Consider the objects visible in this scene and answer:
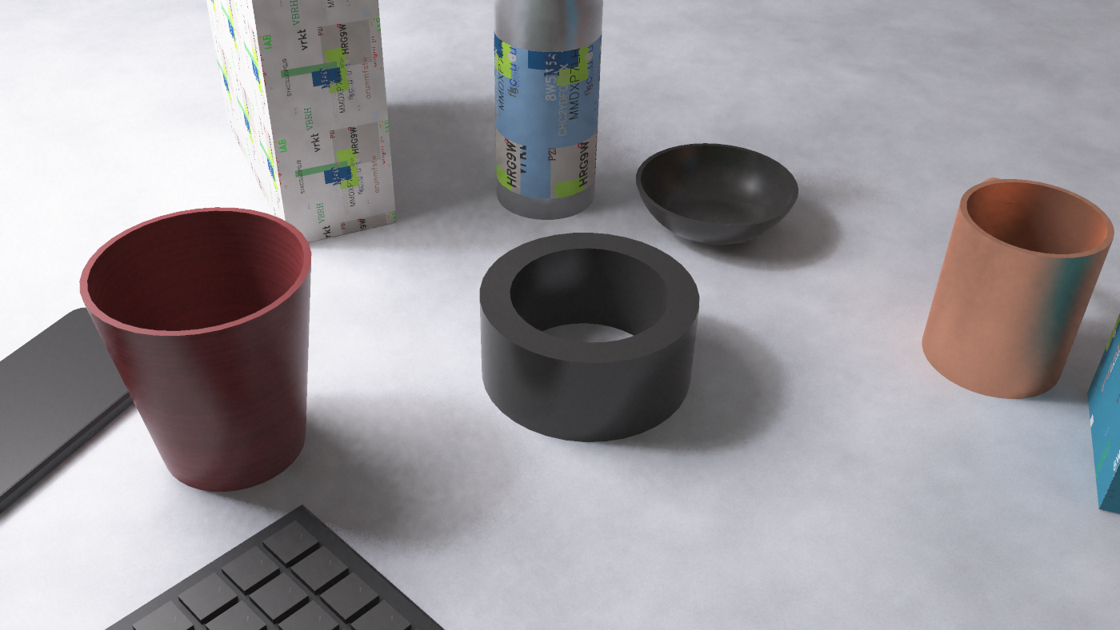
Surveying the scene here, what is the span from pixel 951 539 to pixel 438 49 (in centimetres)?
55.6

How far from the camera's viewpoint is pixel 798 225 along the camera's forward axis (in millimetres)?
674

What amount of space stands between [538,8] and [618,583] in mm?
309

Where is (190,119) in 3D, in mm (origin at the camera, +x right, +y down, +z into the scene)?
(-253, -134, 766)

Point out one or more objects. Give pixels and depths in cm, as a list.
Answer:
- bowl (716, 192): 69.2 cm
- mug (1012, 292): 51.7 cm

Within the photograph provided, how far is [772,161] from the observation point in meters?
0.68

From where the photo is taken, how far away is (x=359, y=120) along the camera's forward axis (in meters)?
0.62

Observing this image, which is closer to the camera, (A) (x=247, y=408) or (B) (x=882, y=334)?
(A) (x=247, y=408)

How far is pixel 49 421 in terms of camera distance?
513 mm

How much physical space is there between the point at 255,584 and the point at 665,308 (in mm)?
231

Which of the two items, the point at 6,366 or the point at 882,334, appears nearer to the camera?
the point at 6,366

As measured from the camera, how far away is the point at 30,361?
546 mm

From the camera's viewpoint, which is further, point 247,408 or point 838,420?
point 838,420

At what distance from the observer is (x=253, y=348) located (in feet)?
1.44

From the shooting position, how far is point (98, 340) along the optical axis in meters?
0.56

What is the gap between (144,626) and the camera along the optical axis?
414mm

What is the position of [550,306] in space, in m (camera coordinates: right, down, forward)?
(-0.005, -0.004, 0.580)

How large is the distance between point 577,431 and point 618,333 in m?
0.09
